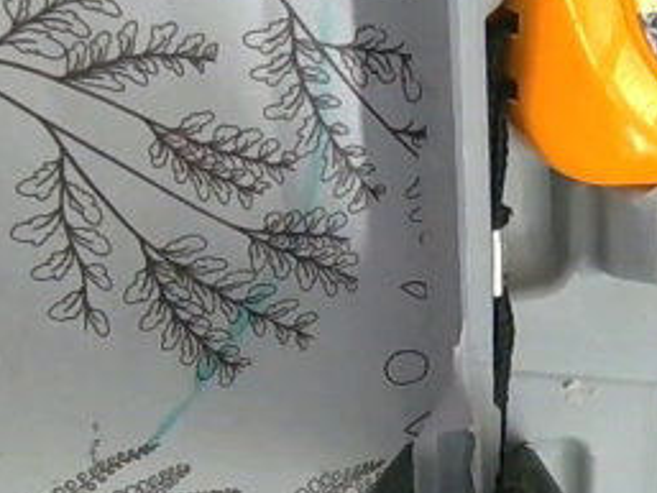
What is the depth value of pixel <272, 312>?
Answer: Around 135 mm.
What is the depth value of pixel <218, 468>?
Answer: Around 141 mm.
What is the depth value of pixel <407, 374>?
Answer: Around 142 mm.
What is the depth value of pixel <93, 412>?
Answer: Around 134 mm.
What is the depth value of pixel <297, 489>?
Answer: Around 144 mm.
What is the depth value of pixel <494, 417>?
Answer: Around 123 mm.
